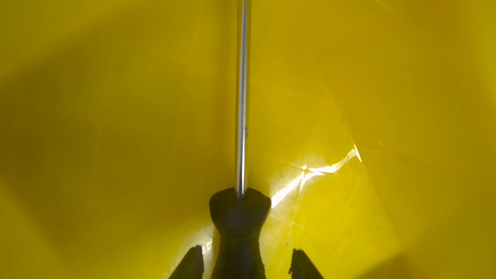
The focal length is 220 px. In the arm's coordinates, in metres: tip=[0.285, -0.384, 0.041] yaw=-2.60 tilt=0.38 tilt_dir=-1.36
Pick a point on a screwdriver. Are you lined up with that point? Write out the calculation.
Screwdriver: pixel (241, 91)
Where the gripper would land: (247, 243)
Error right in the image ≈ -0.002 m
Error up in the image ≈ 0.063 m
Image right, in the arm's axes = (cos(yaw), sin(yaw)) = (cos(-2.60), sin(-2.60)) = (-0.857, -0.516)
Image up, in the arm's axes = (-sin(yaw), cos(yaw)) = (0.516, -0.857)
Move = error right × image right + error up × image up = -0.002 × (-0.857, -0.516) + 0.063 × (0.516, -0.857) = (0.034, -0.053) m
Goal = tip + move = (0.285, -0.384) + (0.034, -0.053) = (0.319, -0.437) m
Length of the move = √(0.034² + (-0.053)²) = 0.063 m
Lined up (within 0.02 m)? 0.063 ≥ 0.02, so no
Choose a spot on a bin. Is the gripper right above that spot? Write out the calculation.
Bin: pixel (76, 22)
Where the gripper would land: (247, 243)
Error right in the image ≈ -0.071 m
Error up in the image ≈ 0.090 m
Image right, in the arm's axes = (cos(yaw), sin(yaw)) = (cos(-2.60), sin(-2.60)) = (-0.857, -0.516)
Image up, in the arm's axes = (-sin(yaw), cos(yaw)) = (0.516, -0.857)
Move = error right × image right + error up × image up = -0.071 × (-0.857, -0.516) + 0.090 × (0.516, -0.857) = (0.107, -0.040) m
Goal = tip + move = (0.285, -0.384) + (0.107, -0.040) = (0.392, -0.424) m
Length of the move = √(0.107² + (-0.040)²) = 0.114 m
Lined up (within 0.02 m)? 0.114 ≥ 0.02, so no
